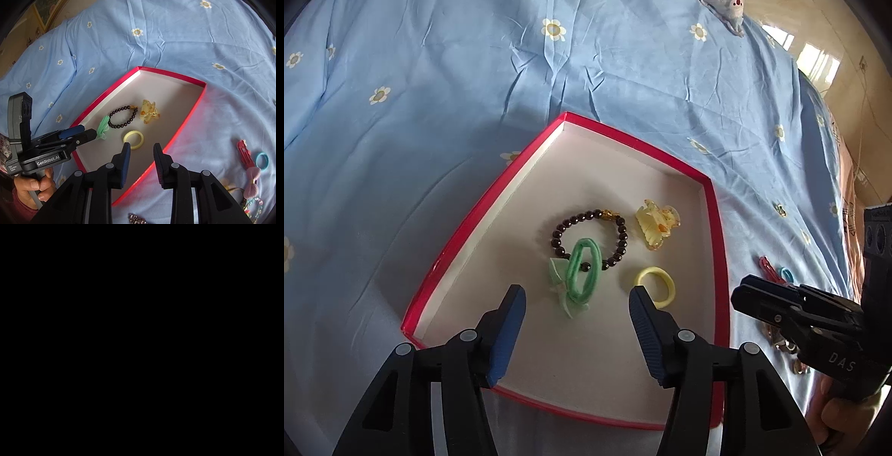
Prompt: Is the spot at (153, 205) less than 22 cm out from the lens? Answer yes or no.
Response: yes

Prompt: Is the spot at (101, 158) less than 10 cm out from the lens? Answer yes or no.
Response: no

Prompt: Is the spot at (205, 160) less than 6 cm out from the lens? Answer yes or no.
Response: no

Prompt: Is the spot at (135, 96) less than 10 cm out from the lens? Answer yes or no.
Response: no

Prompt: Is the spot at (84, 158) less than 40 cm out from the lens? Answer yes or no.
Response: yes

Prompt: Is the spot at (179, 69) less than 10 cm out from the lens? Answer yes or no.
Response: no

